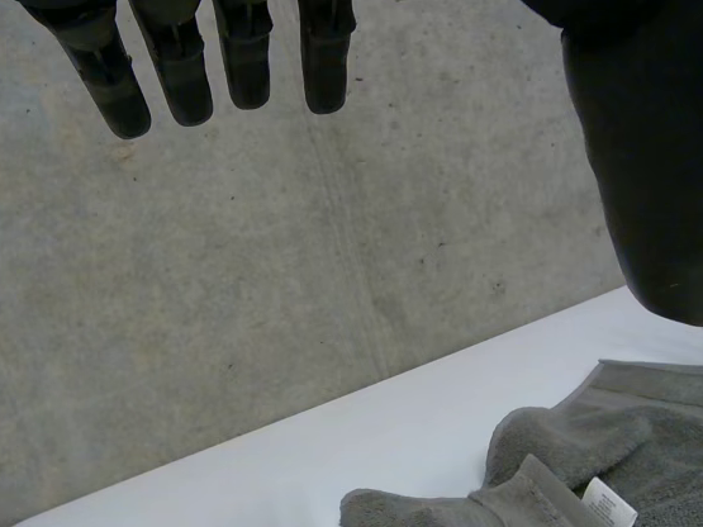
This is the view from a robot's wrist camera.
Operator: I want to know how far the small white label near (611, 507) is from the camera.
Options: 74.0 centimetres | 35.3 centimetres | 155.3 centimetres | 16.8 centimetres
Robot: 35.3 centimetres
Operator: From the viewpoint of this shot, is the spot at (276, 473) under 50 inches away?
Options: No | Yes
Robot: Yes
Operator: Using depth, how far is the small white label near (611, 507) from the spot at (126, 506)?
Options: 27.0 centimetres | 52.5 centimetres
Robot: 52.5 centimetres
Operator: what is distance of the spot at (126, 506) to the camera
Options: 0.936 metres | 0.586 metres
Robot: 0.586 metres
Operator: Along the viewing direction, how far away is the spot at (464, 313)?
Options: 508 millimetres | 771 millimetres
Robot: 771 millimetres
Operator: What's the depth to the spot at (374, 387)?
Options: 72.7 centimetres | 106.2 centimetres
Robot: 72.7 centimetres
